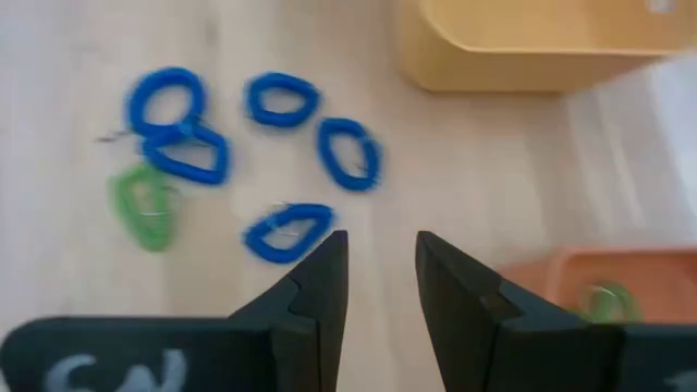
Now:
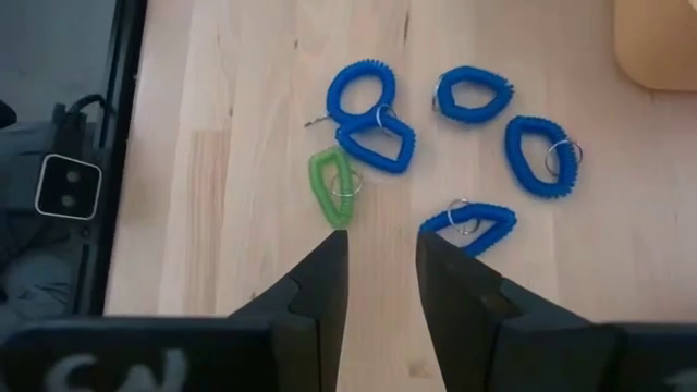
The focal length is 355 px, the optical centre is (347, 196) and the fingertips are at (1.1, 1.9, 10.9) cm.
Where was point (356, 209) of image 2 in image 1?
[173, 226]
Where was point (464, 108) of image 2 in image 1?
[276, 113]
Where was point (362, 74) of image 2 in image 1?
[166, 83]
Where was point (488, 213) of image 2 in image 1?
[310, 212]
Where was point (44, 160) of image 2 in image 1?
out of view
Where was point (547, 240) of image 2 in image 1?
[365, 230]
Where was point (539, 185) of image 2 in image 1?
[352, 181]
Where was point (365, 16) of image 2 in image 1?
[164, 20]
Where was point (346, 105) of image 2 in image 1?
[151, 116]
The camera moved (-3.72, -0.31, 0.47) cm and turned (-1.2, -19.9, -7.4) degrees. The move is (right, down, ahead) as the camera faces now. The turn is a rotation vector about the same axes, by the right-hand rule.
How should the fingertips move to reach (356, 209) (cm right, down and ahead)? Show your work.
In image 1: (173, 226)
Lens distortion: small
Without the rotation = (173, 226) rotated by (1.2, 19.9, 7.4) degrees = (307, 203)
Disparity in x = 307 - 356 = -49 px
Pixels from centre = 307 - 347 = -40 px
Depth = (focal length * move right - pixels from centre * move ahead) / disparity = (355 * (-3.72) - (-40) * 0.47) / (-49) = (-1320.6 - (-18.8)) / (-49) = -1301.8 / (-49) = 26.6 cm
Right of the camera = (x - centre x) * depth / focal length = (356 - 347) * 26.6 / 355 = 0.7 cm
Down from the camera = (y - centre y) * depth / focal length = (209 - 196) * 26.6 / 355 = 1.0 cm
From the fingertips = (right, down, depth) - fingertips = (0.7, 1.0, 26.6) - (1.1, 1.9, 10.9) = (-0.4, -0.9, 15.7) cm
Would the fingertips close on that exact spot? no
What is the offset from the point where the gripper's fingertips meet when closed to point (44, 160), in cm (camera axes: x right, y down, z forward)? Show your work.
In image 1: out of view, so can't triangulate
Depth: about 24.0 cm
Right of the camera: about -20.8 cm
Down from the camera: about -2.5 cm
From the fingertips = (right, down, depth) - fingertips = (-20.8, -2.5, 24.0) - (1.1, 1.9, 10.9) = (-21.9, -4.4, 13.1) cm
Would the fingertips close on that exact spot? no
